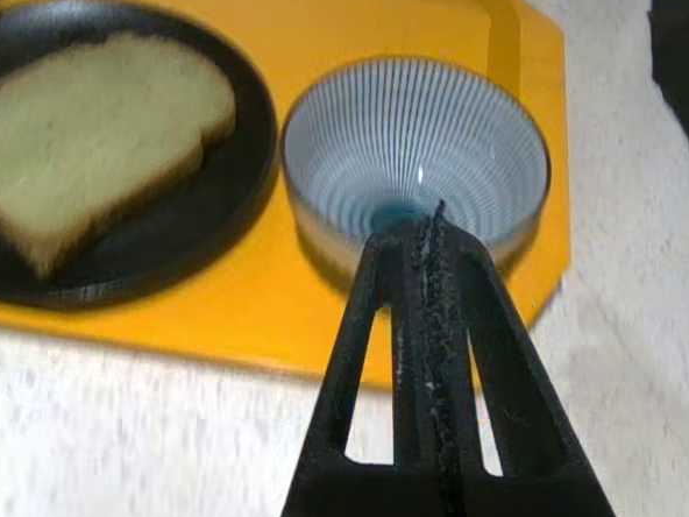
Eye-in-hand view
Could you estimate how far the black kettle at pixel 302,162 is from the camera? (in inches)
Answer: I don't see a black kettle.
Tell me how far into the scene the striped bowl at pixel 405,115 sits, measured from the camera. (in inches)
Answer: I'd say 14.4 inches.
